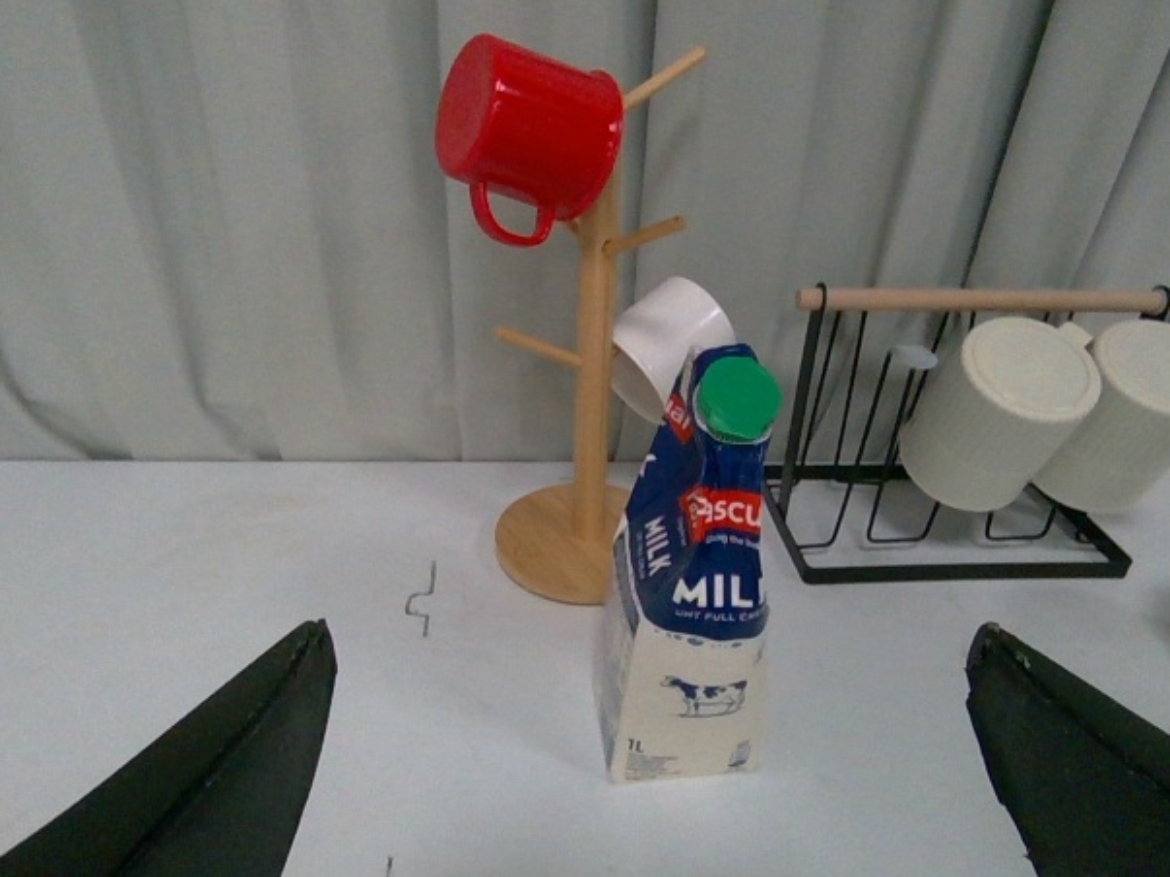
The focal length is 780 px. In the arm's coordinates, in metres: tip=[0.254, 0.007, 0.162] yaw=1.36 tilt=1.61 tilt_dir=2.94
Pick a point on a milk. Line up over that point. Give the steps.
Milk: at (693, 592)
Spot straight below the gripper: below the picture
Error right in the picture ≈ 0.044 m
Error up in the picture ≈ 0.163 m
Picture right, in the arm's axes = (cos(yaw), sin(yaw)) = (cos(1.36), sin(1.36)) = (0.209, 0.978)
Picture up, in the arm's axes = (-sin(yaw), cos(yaw)) = (-0.978, 0.209)
Move = error right · picture right + error up · picture up = 0.044 · (0.209, 0.978) + 0.163 · (-0.978, 0.209) = (-0.150, 0.077) m
New position = tip + move = (0.254, 0.007) + (-0.150, 0.077) = (0.104, 0.084) m
Length of the move = √((-0.150)² + 0.077²) = 0.169 m
Lined up to begin with (within 0.02 m)? 0.169 ≥ 0.02, so no
